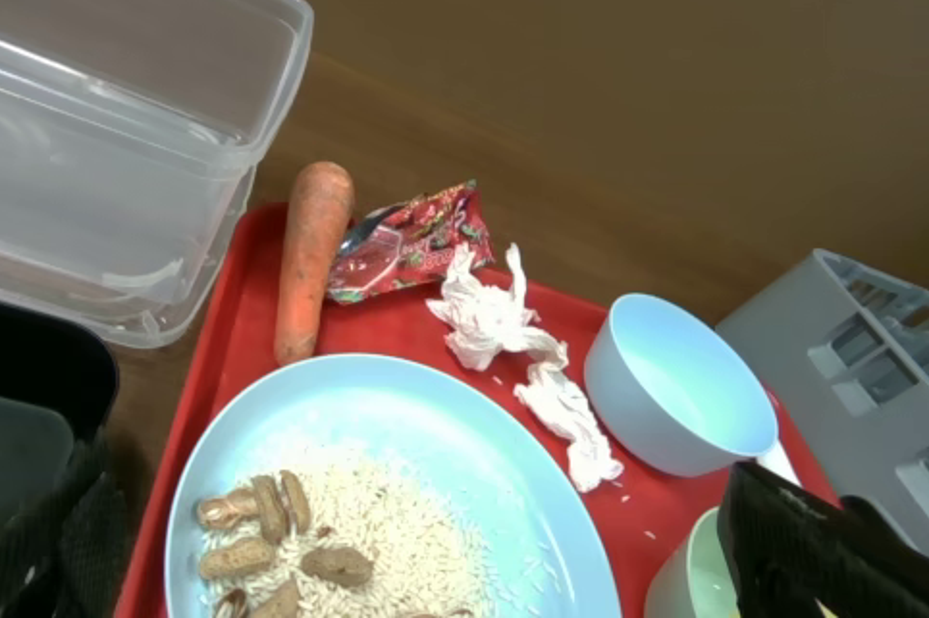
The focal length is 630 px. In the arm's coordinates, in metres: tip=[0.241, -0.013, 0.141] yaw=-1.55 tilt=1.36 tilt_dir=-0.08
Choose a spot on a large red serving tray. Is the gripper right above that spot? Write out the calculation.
Large red serving tray: pixel (388, 326)
Where the gripper would land: below the picture
Error right in the picture ~ 0.052 m
Error up in the picture ~ 0.198 m
Picture right, in the arm's axes = (cos(yaw), sin(yaw)) = (cos(-1.55), sin(-1.55)) = (0.021, -1.000)
Picture up, in the arm's axes = (-sin(yaw), cos(yaw)) = (1.000, 0.021)
Move = error right * picture right + error up * picture up = 0.052 * (0.021, -1.000) + 0.198 * (1.000, 0.021) = (0.199, -0.048) m
New position = tip + move = (0.241, -0.013) + (0.199, -0.048) = (0.440, -0.061) m
Length of the move = sqrt(0.199**2 + (-0.048)**2) = 0.205 m
Lined up (within 0.02 m)? 0.205 >= 0.02, so no
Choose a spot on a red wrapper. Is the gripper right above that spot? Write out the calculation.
Red wrapper: pixel (401, 260)
Where the gripper would land: below the picture
Error right in the picture ~ 0.053 m
Error up in the picture ~ 0.242 m
Picture right, in the arm's axes = (cos(yaw), sin(yaw)) = (cos(-1.55), sin(-1.55)) = (0.021, -1.000)
Picture up, in the arm's axes = (-sin(yaw), cos(yaw)) = (1.000, 0.021)
Move = error right * picture right + error up * picture up = 0.053 * (0.021, -1.000) + 0.242 * (1.000, 0.021) = (0.243, -0.048) m
New position = tip + move = (0.241, -0.013) + (0.243, -0.048) = (0.484, -0.061) m
Length of the move = sqrt(0.243**2 + (-0.048)**2) = 0.248 m
Lined up (within 0.02 m)? 0.248 >= 0.02, so no
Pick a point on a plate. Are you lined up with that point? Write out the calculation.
Plate: pixel (378, 403)
Where the gripper would land: below the picture
Error right in the picture ~ 0.047 m
Error up in the picture ~ 0.136 m
Picture right, in the arm's axes = (cos(yaw), sin(yaw)) = (cos(-1.55), sin(-1.55)) = (0.021, -1.000)
Picture up, in the arm's axes = (-sin(yaw), cos(yaw)) = (1.000, 0.021)
Move = error right * picture right + error up * picture up = 0.047 * (0.021, -1.000) + 0.136 * (1.000, 0.021) = (0.137, -0.044) m
New position = tip + move = (0.241, -0.013) + (0.137, -0.044) = (0.378, -0.057) m
Length of the move = sqrt(0.137**2 + (-0.044)**2) = 0.144 m
Lined up (within 0.02 m)? 0.144 >= 0.02, so no
